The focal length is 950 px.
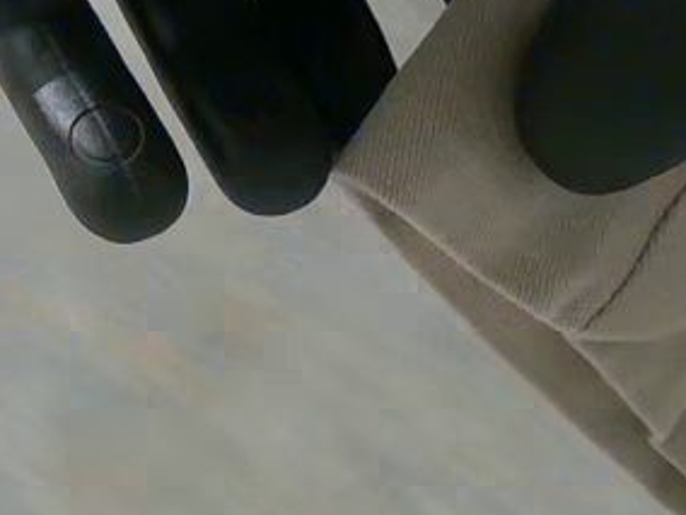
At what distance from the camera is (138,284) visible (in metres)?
0.635

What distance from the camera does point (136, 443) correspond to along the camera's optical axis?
631 millimetres

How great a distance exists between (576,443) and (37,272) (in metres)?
0.371

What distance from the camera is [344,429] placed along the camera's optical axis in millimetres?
617

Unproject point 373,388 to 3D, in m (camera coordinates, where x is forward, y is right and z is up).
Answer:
(0.616, 0.020, -0.084)

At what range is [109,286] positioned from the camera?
0.637 m

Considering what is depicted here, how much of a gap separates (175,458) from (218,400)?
0.047 metres

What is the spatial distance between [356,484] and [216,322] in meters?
0.139

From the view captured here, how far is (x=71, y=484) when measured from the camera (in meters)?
0.635

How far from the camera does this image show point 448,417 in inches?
24.03

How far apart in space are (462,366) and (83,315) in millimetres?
252

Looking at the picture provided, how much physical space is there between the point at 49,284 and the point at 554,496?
0.358 metres

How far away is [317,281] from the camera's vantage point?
0.622 meters

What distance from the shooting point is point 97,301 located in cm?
63.8

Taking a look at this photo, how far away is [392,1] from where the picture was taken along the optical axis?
0.625 metres

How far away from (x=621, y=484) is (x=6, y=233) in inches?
17.16

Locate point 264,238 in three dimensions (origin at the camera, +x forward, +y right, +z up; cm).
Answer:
(62.7, -5.1, 1.3)

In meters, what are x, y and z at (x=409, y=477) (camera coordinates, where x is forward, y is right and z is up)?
(0.612, 0.043, -0.141)
